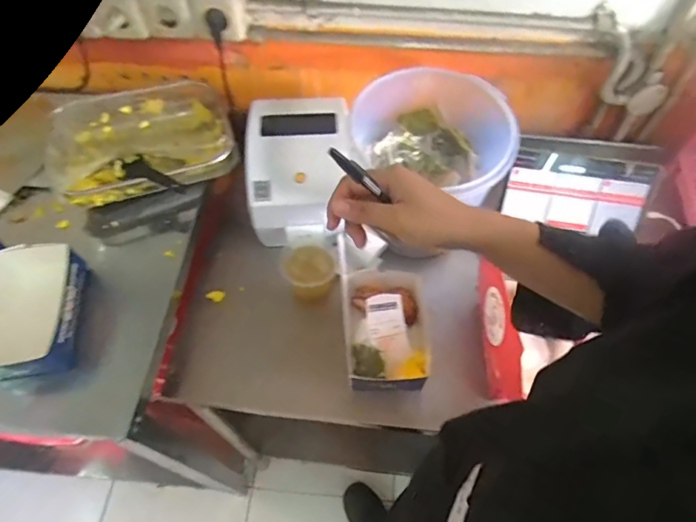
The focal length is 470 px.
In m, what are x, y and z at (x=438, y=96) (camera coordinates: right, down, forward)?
(0.151, -0.273, 0.777)

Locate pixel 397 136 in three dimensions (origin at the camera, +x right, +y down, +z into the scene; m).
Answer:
(0.090, -0.226, 0.848)

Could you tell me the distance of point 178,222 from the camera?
851 mm

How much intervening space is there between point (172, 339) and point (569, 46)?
2.668 feet

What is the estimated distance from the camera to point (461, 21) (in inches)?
30.07

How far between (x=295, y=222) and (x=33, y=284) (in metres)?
0.411

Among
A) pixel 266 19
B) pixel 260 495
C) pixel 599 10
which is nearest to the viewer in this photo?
pixel 599 10

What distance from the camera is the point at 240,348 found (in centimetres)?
81.0

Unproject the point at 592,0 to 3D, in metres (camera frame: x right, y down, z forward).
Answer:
(0.379, -0.404, 0.726)

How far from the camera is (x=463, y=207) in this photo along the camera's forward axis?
0.403 meters

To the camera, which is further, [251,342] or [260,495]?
[260,495]

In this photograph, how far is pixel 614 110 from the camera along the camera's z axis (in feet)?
2.783

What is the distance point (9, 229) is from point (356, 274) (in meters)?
0.592

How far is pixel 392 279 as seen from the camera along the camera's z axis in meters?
0.782

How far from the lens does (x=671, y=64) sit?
77.4 cm

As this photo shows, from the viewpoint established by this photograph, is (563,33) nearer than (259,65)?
Yes

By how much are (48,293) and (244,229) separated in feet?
1.050

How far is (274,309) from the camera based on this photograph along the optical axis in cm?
85.0

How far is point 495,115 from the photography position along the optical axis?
0.751 m

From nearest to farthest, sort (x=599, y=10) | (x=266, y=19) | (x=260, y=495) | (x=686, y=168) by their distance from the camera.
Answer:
1. (x=599, y=10)
2. (x=266, y=19)
3. (x=686, y=168)
4. (x=260, y=495)

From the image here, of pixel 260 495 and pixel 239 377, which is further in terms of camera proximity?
pixel 260 495

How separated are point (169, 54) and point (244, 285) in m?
0.453

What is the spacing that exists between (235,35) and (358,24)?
0.680 feet
